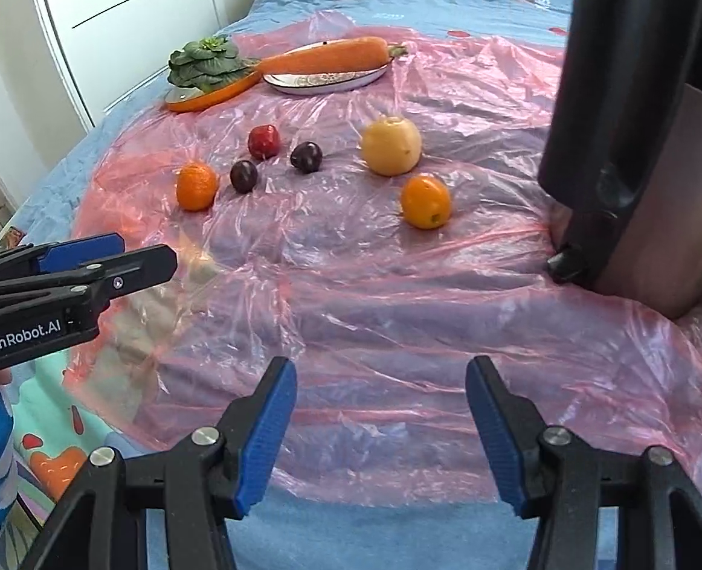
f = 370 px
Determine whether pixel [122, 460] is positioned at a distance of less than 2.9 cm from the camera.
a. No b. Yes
a
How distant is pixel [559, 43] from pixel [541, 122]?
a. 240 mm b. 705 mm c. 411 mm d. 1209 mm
c
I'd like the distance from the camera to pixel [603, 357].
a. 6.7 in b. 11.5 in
a
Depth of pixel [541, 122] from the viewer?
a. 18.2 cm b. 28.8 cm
b
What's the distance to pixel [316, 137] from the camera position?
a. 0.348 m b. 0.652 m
a
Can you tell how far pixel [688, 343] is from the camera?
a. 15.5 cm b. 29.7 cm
a
